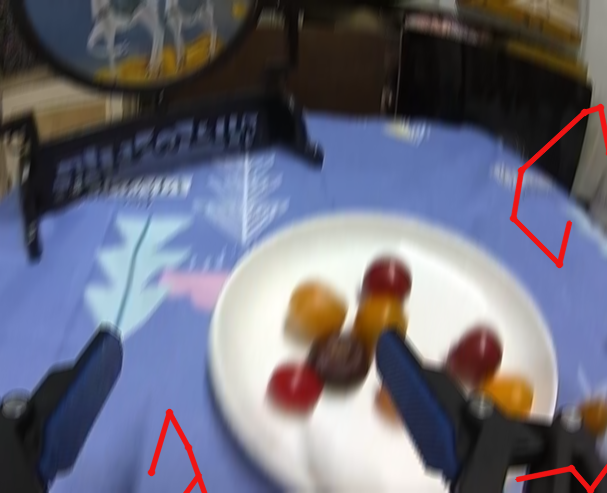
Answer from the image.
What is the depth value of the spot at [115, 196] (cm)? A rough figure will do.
Around 38 centimetres

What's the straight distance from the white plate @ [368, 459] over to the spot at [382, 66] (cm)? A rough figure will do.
Around 118 centimetres

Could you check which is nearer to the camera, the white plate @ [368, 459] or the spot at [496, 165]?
The white plate @ [368, 459]

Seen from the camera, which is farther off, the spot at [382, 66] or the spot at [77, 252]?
The spot at [382, 66]

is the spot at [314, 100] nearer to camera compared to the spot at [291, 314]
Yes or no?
No

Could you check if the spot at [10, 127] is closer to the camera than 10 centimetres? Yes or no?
No

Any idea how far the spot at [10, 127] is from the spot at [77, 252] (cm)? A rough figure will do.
Around 16 centimetres

